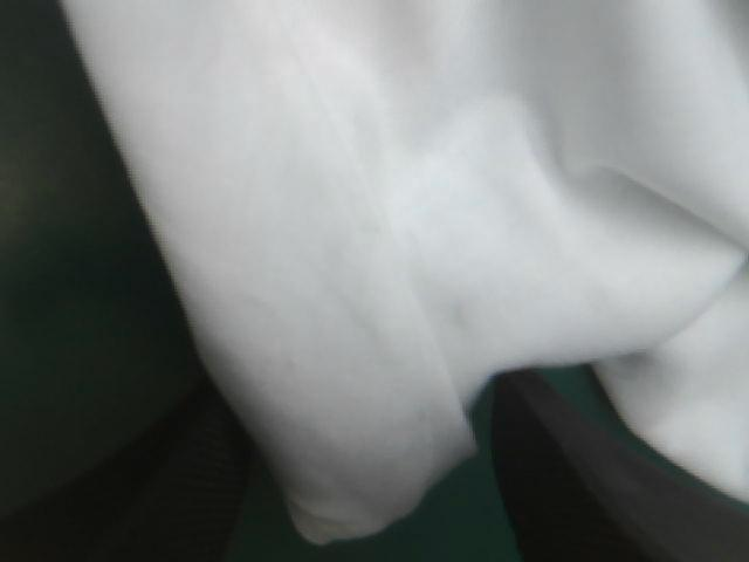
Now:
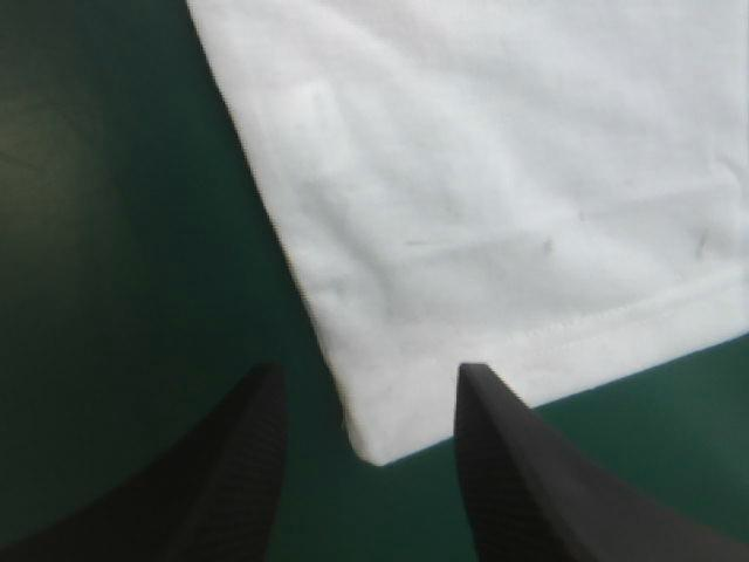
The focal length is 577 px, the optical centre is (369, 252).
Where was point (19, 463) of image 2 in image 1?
out of view
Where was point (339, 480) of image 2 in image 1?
out of view
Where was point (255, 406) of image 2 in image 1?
on the gripper
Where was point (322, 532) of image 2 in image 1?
out of view
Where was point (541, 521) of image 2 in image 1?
on the gripper
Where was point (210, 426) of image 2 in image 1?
on the gripper
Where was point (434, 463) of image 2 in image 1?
out of view
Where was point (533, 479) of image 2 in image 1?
on the gripper
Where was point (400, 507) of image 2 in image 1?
out of view
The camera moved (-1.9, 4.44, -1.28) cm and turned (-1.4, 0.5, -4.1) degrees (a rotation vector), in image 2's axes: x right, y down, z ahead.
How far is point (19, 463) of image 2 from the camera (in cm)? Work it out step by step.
In image 1: out of view, so can't triangulate
Depth by eye ≈ 16.2 cm
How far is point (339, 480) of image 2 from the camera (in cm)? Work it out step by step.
In image 1: out of view, so can't triangulate
Depth by eye ≈ 18.5 cm
